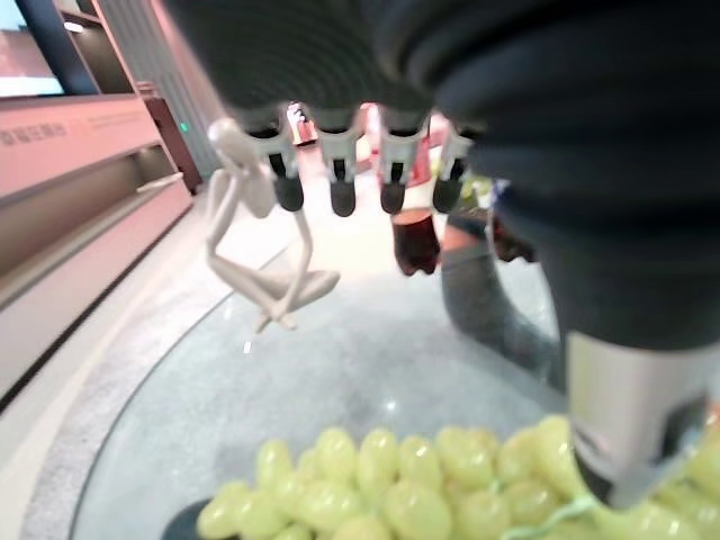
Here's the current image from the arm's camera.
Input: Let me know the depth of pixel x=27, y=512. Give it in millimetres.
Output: From the viewpoint of this photo, pixel x=27, y=512 is 715 mm away.
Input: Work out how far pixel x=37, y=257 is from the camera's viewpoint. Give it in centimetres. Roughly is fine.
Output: Pixel x=37, y=257 appears at a camera distance of 152 cm.
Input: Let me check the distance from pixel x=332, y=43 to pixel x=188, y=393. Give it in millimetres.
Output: Measured in 3D, the distance from pixel x=332, y=43 to pixel x=188, y=393 is 374 mm.
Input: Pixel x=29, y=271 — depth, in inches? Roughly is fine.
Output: Relative to the camera, pixel x=29, y=271 sits at a depth of 54 in.
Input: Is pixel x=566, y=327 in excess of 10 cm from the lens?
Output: No.
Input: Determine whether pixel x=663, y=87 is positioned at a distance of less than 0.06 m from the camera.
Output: Yes.
